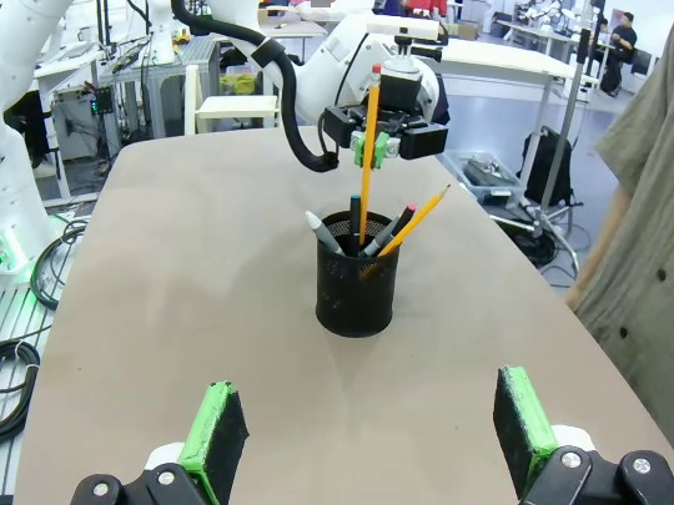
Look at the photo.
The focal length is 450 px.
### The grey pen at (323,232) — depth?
39.7 cm

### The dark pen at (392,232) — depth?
40.4 cm

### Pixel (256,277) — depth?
51.3 cm

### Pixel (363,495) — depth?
30.6 cm

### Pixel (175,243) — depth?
56.1 cm

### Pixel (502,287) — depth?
51.5 cm

